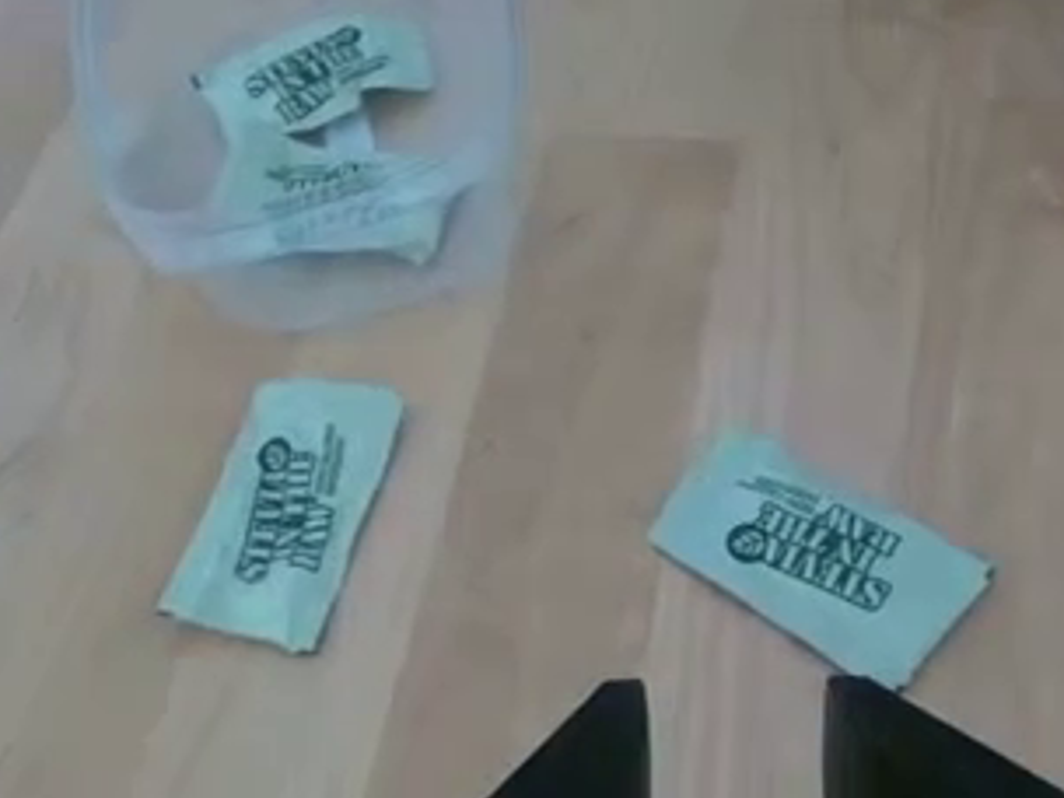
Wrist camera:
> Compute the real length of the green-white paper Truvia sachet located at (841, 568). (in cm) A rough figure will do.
Approximately 6 cm.
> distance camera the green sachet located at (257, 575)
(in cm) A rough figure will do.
Maybe 23 cm.
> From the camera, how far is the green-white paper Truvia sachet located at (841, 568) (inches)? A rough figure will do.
Around 9 in.
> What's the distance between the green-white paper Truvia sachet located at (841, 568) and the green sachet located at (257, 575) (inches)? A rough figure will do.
That's roughly 5 in.
